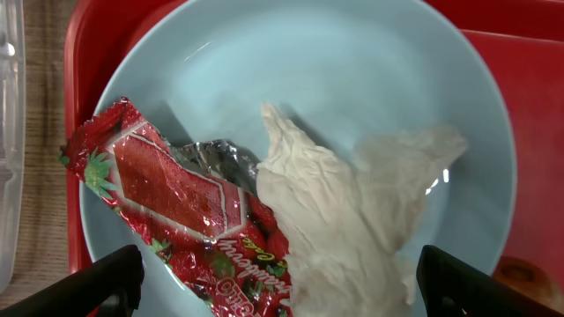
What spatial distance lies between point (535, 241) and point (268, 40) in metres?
0.180

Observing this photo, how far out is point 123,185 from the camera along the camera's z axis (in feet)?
0.357

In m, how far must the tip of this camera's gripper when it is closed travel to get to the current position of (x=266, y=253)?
0.032

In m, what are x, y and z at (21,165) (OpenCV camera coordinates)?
(-0.118, 0.003, 0.128)

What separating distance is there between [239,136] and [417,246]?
106mm

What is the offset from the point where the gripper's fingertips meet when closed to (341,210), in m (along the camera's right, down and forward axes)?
(0.026, -0.012, 0.024)

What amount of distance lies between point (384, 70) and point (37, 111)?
15.7 centimetres

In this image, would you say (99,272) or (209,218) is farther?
(209,218)

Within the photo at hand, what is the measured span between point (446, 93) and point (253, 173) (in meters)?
0.093

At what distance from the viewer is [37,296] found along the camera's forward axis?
6.2 cm

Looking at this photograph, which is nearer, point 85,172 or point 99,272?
point 99,272

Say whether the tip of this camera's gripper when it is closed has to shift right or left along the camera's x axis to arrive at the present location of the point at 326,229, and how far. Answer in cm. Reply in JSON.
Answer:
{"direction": "right", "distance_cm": 1.9}

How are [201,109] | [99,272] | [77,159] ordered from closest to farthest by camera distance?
[99,272]
[77,159]
[201,109]

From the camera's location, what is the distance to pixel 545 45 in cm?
14.1

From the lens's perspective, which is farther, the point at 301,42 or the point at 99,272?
the point at 301,42

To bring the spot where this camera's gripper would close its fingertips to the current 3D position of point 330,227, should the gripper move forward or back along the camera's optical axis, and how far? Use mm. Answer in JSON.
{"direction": "forward", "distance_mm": 24}

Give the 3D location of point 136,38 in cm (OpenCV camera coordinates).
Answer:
(-6.3, -5.2, 12.2)

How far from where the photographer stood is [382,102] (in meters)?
0.133

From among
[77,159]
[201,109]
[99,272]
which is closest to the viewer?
[99,272]

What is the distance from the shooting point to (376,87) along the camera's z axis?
0.130 metres

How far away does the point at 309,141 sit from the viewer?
0.125m

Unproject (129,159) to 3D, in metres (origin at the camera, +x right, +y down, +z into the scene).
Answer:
(-0.059, 0.000, 0.109)

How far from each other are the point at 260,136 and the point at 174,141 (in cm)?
3.8

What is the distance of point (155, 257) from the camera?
13.1 cm

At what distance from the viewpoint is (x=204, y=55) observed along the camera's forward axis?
117 millimetres

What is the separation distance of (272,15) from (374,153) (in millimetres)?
76

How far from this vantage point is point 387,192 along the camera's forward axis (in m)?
0.126
